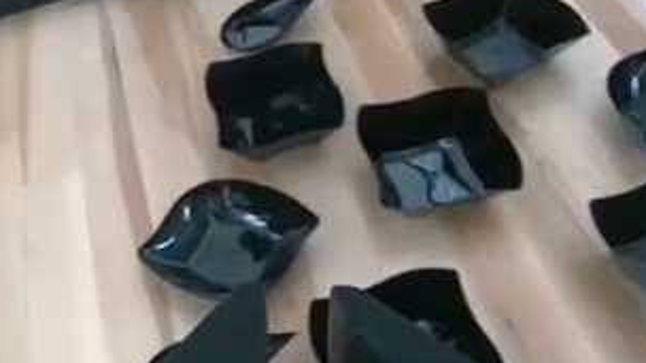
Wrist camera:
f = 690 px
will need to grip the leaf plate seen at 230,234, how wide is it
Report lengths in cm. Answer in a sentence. The leaf plate seen at 230,234 measures 8.5 cm across.
